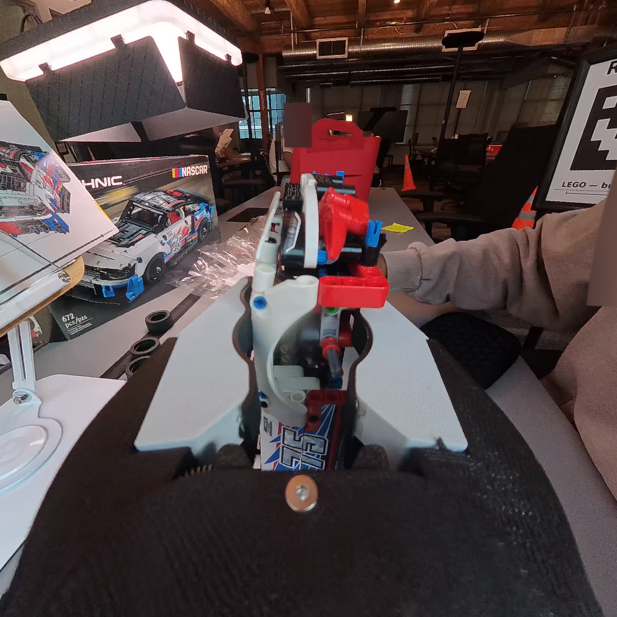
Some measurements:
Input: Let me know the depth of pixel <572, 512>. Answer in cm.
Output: roughly 25.1 cm
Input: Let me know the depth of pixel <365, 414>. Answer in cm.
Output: roughly 7.1 cm
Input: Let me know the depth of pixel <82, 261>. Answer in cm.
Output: roughly 34.2 cm
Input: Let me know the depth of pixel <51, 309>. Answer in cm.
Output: roughly 42.7 cm
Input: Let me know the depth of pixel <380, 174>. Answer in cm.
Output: roughly 263.7 cm
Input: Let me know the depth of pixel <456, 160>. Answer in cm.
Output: roughly 406.4 cm
